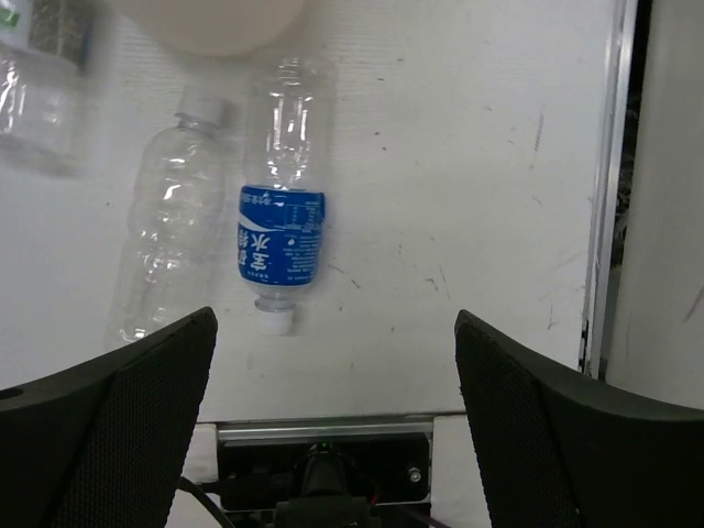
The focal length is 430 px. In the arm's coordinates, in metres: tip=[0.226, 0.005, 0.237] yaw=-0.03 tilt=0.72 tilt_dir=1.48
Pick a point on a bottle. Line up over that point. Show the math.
Bottle: pixel (292, 87)
Spot straight below the gripper: (331, 244)
Gap right in the picture ≈ -0.033 m
Gap up in the picture ≈ 0.128 m
Picture right, in the arm's axes = (cos(yaw), sin(yaw)) = (cos(-0.03), sin(-0.03)) = (1.000, -0.030)
Picture up, in the arm's axes = (-sin(yaw), cos(yaw)) = (0.030, 1.000)
Move = gap right × picture right + gap up × picture up = -0.033 × (1.000, -0.030) + 0.128 × (0.030, 1.000) = (-0.029, 0.129) m
New position = tip + move = (0.226, 0.005) + (-0.029, 0.129) = (0.197, 0.134) m
Length of the move = √((-0.029)² + 0.129²) = 0.132 m
Lined up before moving (within 0.02 m)? 0.132 ≥ 0.02, so no
